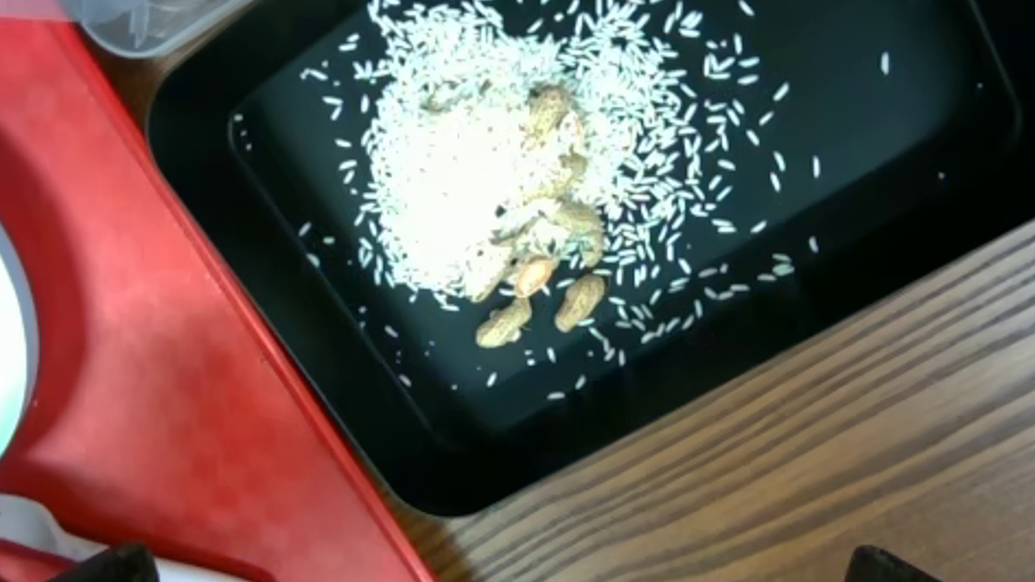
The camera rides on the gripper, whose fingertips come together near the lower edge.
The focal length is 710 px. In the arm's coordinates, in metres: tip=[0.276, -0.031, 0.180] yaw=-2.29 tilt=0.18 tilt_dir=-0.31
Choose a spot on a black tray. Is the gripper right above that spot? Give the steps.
Black tray: at (959, 143)
Spot straight below the gripper: (535, 284)
Offset right in the image ≈ 0.149 m
Offset up in the image ≈ 0.053 m
Image right, in the arm's axes = (cos(yaw), sin(yaw)) = (cos(-2.29), sin(-2.29)) = (-0.659, -0.752)
Image up, in the arm's axes = (-sin(yaw), cos(yaw)) = (0.752, -0.659)
Move = offset right × image right + offset up × image up = 0.149 × (-0.659, -0.752) + 0.053 × (0.752, -0.659) = (-0.058, -0.147) m
Target = tip + move = (0.276, -0.031) + (-0.058, -0.147) = (0.218, -0.178) m
Length of the move = √((-0.058)² + (-0.147)²) = 0.158 m
Lined up (within 0.02 m)? 0.158 ≥ 0.02, so no
